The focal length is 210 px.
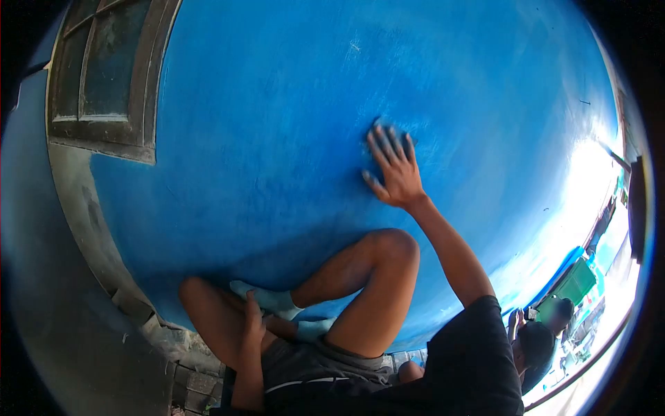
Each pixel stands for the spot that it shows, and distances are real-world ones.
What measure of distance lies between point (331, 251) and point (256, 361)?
13.25 inches

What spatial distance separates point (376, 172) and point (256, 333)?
447mm

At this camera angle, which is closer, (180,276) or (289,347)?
(289,347)

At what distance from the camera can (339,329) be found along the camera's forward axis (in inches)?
18.28

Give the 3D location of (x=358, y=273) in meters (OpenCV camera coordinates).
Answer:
(0.085, 0.143, 0.463)

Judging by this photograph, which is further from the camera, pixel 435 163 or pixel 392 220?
pixel 392 220

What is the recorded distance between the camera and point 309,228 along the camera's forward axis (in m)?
0.498

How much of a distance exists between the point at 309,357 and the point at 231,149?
49.8 cm

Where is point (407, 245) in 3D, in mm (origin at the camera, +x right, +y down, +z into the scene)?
(184, 73, 420)

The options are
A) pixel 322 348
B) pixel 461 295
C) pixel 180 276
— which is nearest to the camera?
pixel 461 295

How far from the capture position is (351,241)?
1.701ft

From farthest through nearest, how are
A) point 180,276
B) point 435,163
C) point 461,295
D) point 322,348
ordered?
point 180,276, point 322,348, point 435,163, point 461,295

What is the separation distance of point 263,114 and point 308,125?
0.087m

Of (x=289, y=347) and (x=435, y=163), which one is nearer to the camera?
(x=435, y=163)

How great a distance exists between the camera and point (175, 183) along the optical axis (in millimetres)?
412

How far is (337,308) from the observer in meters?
0.661

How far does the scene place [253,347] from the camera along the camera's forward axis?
15.57 inches

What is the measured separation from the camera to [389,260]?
425 mm

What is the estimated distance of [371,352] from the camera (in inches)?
16.65

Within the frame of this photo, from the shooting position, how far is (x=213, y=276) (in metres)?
0.547

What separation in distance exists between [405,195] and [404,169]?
0.051 meters

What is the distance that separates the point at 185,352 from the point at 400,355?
3.940ft

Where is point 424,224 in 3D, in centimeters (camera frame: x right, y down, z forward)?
(20.4, 2.7, 38.1)
